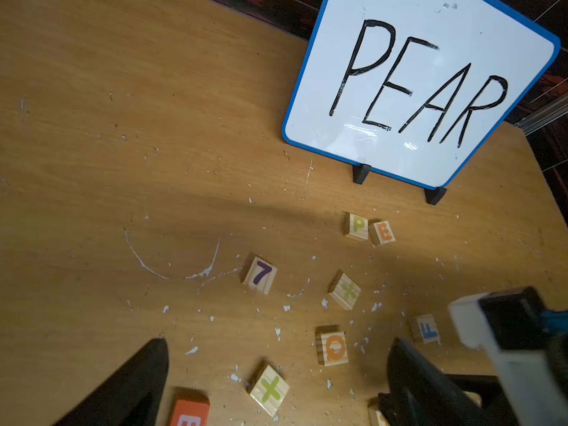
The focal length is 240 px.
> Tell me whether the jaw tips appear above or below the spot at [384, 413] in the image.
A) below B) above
B) above
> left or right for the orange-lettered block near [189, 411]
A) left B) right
A) left
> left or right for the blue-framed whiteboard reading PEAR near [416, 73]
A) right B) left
A) right
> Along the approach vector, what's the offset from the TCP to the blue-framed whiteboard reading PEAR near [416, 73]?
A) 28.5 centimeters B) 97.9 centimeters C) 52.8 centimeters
A) 28.5 centimeters
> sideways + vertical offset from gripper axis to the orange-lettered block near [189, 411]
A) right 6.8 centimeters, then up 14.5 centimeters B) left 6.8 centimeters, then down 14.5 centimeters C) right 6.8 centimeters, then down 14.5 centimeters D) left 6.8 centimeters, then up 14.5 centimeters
B) left 6.8 centimeters, then down 14.5 centimeters
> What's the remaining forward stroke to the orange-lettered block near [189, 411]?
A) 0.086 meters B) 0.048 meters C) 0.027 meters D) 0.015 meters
B) 0.048 meters
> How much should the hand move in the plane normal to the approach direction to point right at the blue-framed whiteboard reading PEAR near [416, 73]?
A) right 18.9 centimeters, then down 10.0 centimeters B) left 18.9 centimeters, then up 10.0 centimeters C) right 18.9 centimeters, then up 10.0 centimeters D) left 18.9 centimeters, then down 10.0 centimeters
C) right 18.9 centimeters, then up 10.0 centimeters
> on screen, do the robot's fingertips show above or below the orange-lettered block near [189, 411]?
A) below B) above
B) above
